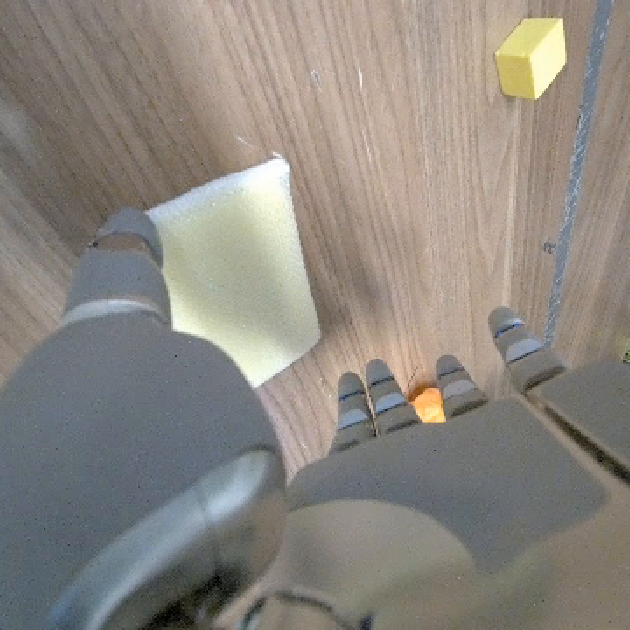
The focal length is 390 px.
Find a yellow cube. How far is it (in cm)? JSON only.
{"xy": [531, 56], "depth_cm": 20.7}
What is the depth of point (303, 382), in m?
0.27
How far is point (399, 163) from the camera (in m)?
0.22
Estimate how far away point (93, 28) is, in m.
0.13
